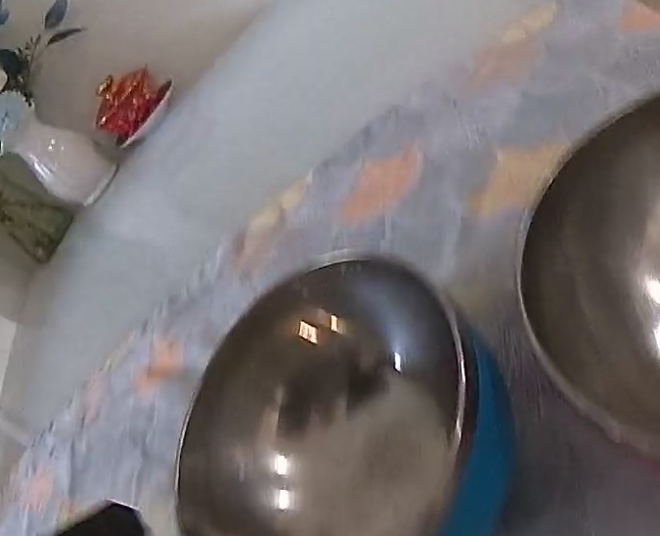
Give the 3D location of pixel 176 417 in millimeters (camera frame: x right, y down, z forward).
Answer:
(-96, 87, 356)

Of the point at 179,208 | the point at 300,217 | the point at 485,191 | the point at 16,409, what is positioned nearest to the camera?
the point at 485,191

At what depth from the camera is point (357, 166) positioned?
37.3cm

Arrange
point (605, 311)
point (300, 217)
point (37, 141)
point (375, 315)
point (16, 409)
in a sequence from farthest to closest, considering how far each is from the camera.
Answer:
point (37, 141)
point (16, 409)
point (300, 217)
point (375, 315)
point (605, 311)

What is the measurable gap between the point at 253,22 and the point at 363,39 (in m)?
0.35

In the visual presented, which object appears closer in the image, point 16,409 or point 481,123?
point 481,123

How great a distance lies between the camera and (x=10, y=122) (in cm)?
71.7

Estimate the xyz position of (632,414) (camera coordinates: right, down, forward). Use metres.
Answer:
(0.067, 0.030, 0.119)

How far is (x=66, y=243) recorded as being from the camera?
2.745ft

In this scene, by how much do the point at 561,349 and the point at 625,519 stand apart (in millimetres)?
65

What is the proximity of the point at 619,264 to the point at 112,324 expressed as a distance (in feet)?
1.50

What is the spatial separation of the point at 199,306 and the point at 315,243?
10.6cm

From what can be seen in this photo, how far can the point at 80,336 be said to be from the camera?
0.57 m

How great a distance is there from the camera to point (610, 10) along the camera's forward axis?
1.018 ft

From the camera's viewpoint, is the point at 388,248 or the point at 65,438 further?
the point at 65,438

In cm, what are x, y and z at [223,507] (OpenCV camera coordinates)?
(-4.0, 8.2, 19.9)

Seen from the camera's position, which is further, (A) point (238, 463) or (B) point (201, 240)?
(B) point (201, 240)

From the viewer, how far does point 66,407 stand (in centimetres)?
51.0

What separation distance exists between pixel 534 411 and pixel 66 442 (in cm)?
41.5

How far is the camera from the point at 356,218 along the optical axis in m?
0.34

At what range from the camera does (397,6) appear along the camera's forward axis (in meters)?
0.51

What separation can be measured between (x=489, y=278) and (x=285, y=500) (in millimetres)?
122

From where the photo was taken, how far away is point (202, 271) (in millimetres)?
439
